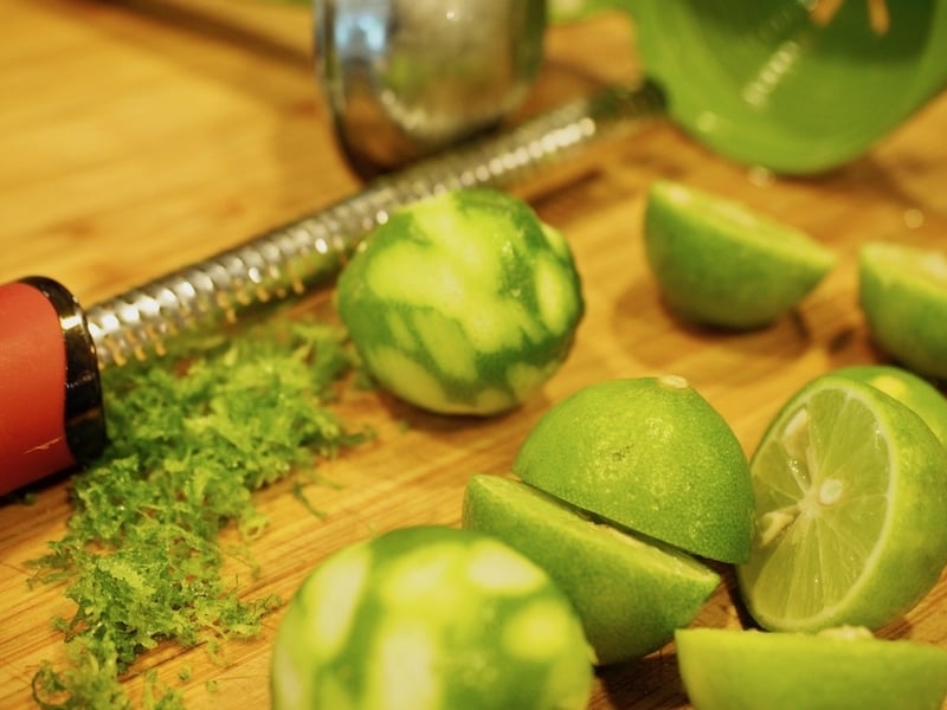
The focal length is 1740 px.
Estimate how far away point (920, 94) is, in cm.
43.4
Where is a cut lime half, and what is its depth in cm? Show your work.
Pixel: (727, 258)
Edges: (644, 225), (810, 289)
Apparent size = sqrt((810 - 644)**2 + (289 - 225)**2) = 178 px
Physical size ~ 4.0 cm
Distance from the camera = focal length * physical size / apparent size = 1740 * 4.0 / 178 = 39.1 cm
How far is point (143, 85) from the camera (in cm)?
50.0
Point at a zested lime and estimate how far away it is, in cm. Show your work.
Pixel: (463, 303)
Edges: (340, 312), (579, 291)
Apparent size = sqrt((579 - 340)**2 + (312 - 291)**2) = 240 px
Physical size ~ 4.9 cm
Distance from the camera = focal length * physical size / apparent size = 1740 * 4.9 / 240 = 35.5 cm
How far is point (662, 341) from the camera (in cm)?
40.6
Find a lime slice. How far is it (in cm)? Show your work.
Pixel: (594, 567)
Edges: (466, 486), (687, 624)
Apparent size = sqrt((687 - 466)**2 + (624 - 486)**2) = 261 px
Physical size ~ 4.5 cm
Distance from the camera = focal length * physical size / apparent size = 1740 * 4.5 / 261 = 30.0 cm
